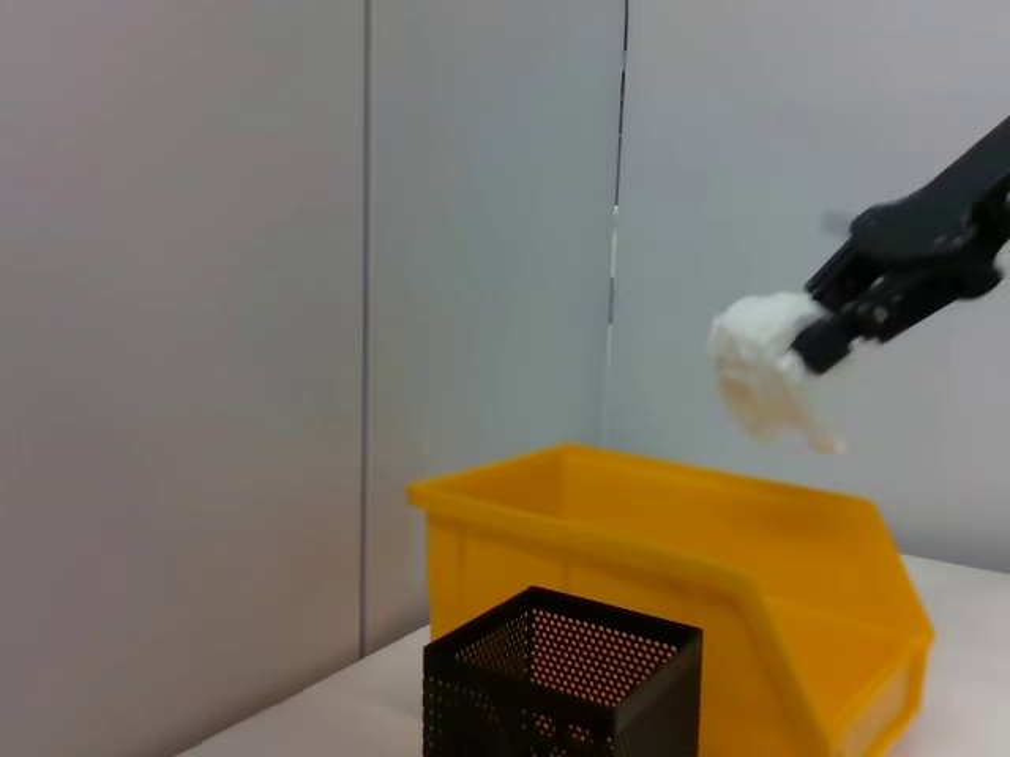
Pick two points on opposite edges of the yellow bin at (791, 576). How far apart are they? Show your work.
Physical span ≈ 23.7 cm
Edges: (429, 561), (927, 655)
Apparent span = sqrt((927 - 429)^2 + (655 - 561)^2) = 507 px
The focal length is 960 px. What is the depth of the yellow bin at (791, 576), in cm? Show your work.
Distance = focal length * physical span / apparent span = 960 * 23.7 / 507 = 44.9 cm
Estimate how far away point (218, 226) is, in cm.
44.3
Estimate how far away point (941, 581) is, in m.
0.711
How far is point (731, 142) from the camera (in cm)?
83.3
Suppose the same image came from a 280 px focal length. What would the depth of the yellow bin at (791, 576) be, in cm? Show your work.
Distance = focal length * physical span / apparent span = 280 * 23.7 / 507 = 13.1 cm
